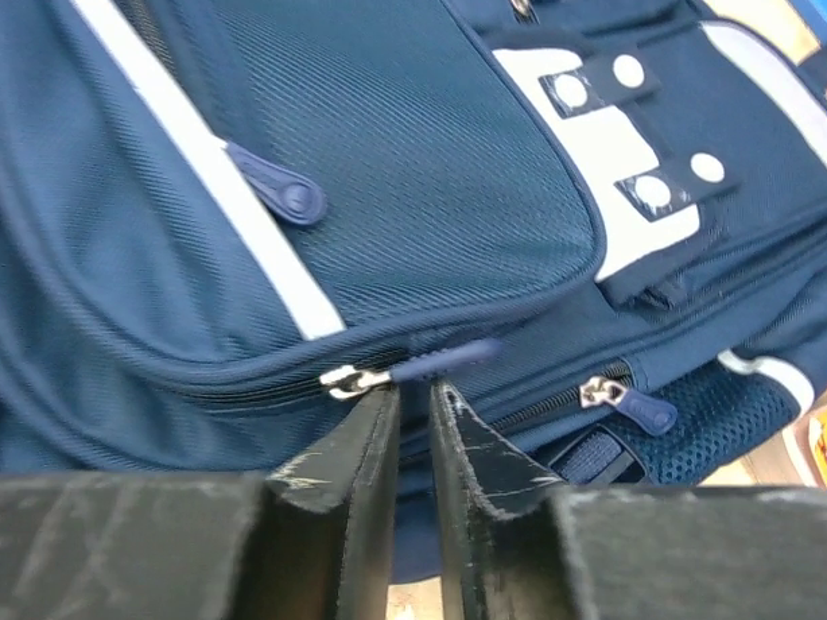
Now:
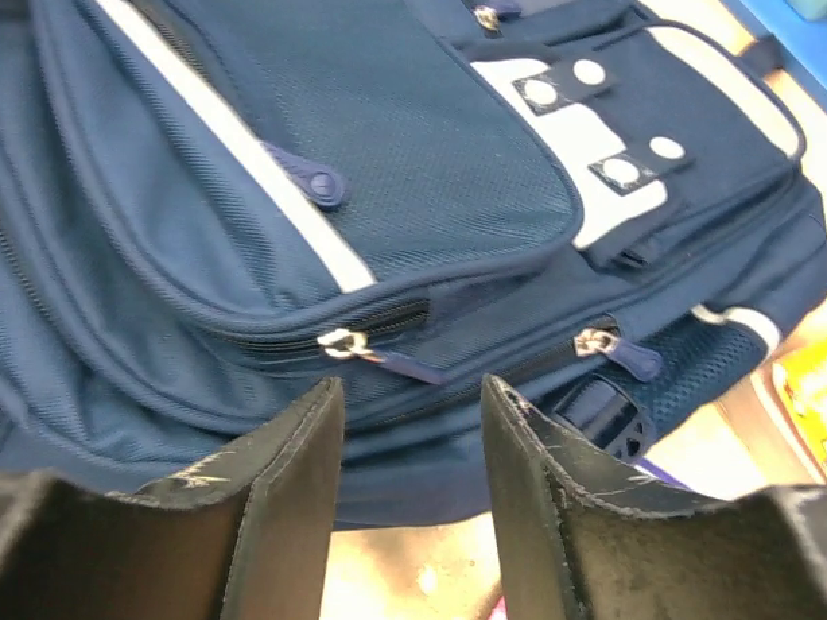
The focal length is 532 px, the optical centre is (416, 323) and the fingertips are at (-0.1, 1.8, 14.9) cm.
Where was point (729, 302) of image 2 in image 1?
[761, 350]
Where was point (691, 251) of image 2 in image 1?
[724, 289]
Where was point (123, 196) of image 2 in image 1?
[44, 206]
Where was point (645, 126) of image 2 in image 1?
[687, 139]
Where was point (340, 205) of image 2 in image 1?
[315, 225]
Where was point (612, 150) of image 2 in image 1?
[645, 165]
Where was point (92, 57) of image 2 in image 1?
[26, 28]
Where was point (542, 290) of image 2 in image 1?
[548, 330]
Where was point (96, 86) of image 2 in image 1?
[25, 65]
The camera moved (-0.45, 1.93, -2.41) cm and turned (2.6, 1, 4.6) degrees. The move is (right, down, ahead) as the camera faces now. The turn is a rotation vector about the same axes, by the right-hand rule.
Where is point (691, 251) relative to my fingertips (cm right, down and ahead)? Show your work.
Same point in image 1: (724, 289)
Lens distortion: small
With the camera's turn undone = (724, 289) rotated by (-2.6, -1, -4.6) degrees = (708, 289)
Parallax in y = 289 - 251 = 38 px
Pixels from centre = 289 - 323 = -34 px
Depth = (focal length × move down - pixels from centre × move ahead) / parallax = (532 × 1.93 - (-34) × (-2.41)) / 38 = (1026.76 - 81.94) / 38 = 944.82 / 38 = 24.9 cm
Right of the camera = (x - centre x) × depth / focal length = (691 - 416) × 24.9 / 532 = 12.9 cm
Down from the camera = (y - centre y) × depth / focal length = (251 - 323) × 24.9 / 532 = -3.4 cm
From the fingertips = (right, down, depth) - fingertips = (12.9, -3.4, 24.9) - (-0.1, 1.8, 14.9) = (13.0, -5.2, 10.0) cm
Between the fingers? no
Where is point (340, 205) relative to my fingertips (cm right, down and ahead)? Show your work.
Same point in image 1: (315, 225)
Lens distortion: small
With the camera's turn undone = (315, 225) rotated by (-2.6, -1, -4.6) degrees = (300, 258)
Parallax in y = 258 - 205 = 53 px
Pixels from centre = 258 - 323 = -65 px
Depth = (focal length × move down - pixels from centre × move ahead) / parallax = (532 × 1.93 - (-65) × (-2.41)) / 53 = (1026.76 - 156.65) / 53 = 870.11 / 53 = 16.4 cm
Right of the camera = (x - centre x) × depth / focal length = (340 - 416) × 16.4 / 532 = -2.3 cm
Down from the camera = (y - centre y) × depth / focal length = (205 - 323) × 16.4 / 532 = -3.6 cm
From the fingertips = (right, down, depth) - fingertips = (-2.3, -3.6, 16.4) - (-0.1, 1.8, 14.9) = (-2.2, -5.4, 1.5) cm
Between the fingers? no
